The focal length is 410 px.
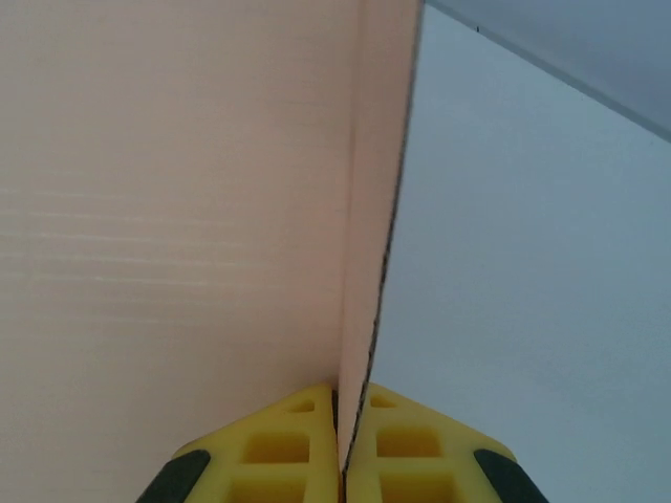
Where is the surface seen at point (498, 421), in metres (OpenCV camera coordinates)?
(0.112, 0.119, 0.284)

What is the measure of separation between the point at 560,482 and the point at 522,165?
9.85 inches

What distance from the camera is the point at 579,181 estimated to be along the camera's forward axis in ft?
1.209

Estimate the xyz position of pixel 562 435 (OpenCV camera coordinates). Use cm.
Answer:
(16.0, 13.2, 28.9)

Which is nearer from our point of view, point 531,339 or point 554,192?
point 531,339

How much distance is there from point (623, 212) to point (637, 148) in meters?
0.081

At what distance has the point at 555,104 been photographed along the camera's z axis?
393mm

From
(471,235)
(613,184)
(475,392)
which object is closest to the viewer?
(475,392)

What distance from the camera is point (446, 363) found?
0.954 feet

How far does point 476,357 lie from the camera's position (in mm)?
296

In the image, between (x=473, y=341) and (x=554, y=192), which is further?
(x=554, y=192)

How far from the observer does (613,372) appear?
12.32 inches

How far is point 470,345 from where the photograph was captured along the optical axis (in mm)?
299

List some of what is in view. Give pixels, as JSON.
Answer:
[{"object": "card", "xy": [179, 210]}]

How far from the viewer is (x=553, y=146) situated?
37.6 centimetres

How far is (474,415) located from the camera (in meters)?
0.282

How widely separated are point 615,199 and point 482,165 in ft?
0.435

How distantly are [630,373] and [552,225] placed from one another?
0.424ft
